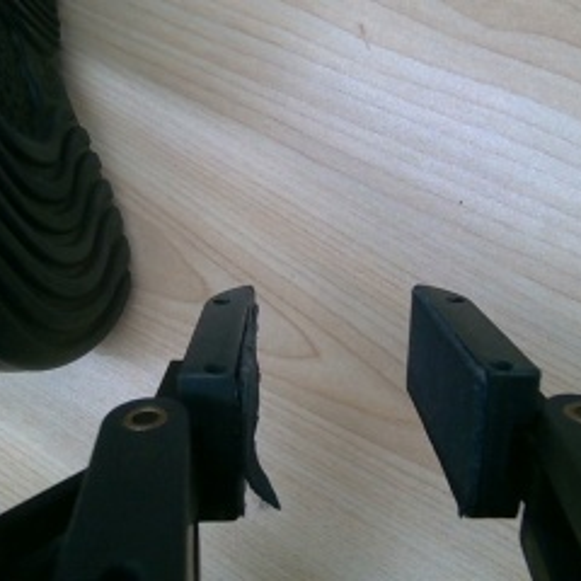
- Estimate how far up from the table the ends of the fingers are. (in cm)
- 5.4 centimetres
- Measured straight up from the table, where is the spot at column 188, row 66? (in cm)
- 0.0 centimetres
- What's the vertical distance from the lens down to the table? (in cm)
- 16.7 centimetres
